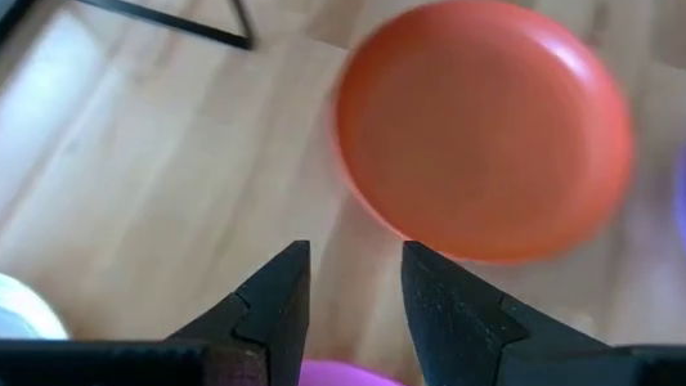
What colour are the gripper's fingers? Black
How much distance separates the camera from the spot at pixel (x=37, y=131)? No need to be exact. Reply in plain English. From the lens, the spot at pixel (x=37, y=131) is about 31cm away.
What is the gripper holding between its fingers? Nothing
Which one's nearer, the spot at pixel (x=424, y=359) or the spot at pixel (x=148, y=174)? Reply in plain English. Comparing how far the spot at pixel (x=424, y=359) and the spot at pixel (x=148, y=174) are from the camera, the nearer is the spot at pixel (x=424, y=359).
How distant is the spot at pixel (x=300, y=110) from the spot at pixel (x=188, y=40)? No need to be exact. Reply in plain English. A straight line from the spot at pixel (x=188, y=40) to the spot at pixel (x=300, y=110) would be 12cm long.
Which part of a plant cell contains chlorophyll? The chloroplast
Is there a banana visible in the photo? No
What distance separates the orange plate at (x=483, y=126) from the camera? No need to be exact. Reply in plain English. From the viewpoint of this photo, the orange plate at (x=483, y=126) is 31cm away.
